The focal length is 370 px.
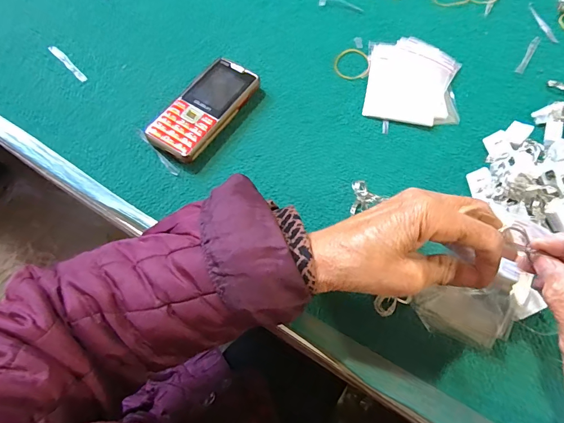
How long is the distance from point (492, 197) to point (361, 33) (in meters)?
0.252

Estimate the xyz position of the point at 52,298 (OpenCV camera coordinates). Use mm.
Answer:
(-162, 62, 260)

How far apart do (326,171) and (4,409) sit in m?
0.294

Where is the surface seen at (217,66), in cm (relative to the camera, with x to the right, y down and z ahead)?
(-7.0, -15.8, 40.0)

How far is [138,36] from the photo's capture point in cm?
44.6

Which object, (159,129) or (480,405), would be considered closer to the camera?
(480,405)

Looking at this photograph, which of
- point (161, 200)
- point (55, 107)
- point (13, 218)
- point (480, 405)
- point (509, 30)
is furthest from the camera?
point (13, 218)

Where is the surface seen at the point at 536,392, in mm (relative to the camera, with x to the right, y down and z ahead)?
(194, 138, 280)

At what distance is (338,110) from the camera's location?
0.397m

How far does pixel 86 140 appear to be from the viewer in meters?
0.381

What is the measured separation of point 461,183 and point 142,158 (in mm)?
318

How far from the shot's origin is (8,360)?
0.709ft

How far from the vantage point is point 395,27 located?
44.9 centimetres

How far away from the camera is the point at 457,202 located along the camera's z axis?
249mm

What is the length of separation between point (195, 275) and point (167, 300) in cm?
2.6

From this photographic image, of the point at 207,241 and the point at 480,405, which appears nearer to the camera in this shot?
the point at 207,241

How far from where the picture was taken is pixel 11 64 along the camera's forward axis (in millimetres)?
424

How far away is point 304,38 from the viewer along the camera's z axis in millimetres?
445

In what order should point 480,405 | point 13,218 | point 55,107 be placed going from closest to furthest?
point 480,405 < point 55,107 < point 13,218

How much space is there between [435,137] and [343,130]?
0.316 ft

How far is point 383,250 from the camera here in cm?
22.7

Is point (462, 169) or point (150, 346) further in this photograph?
point (462, 169)

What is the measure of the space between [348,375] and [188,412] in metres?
0.190
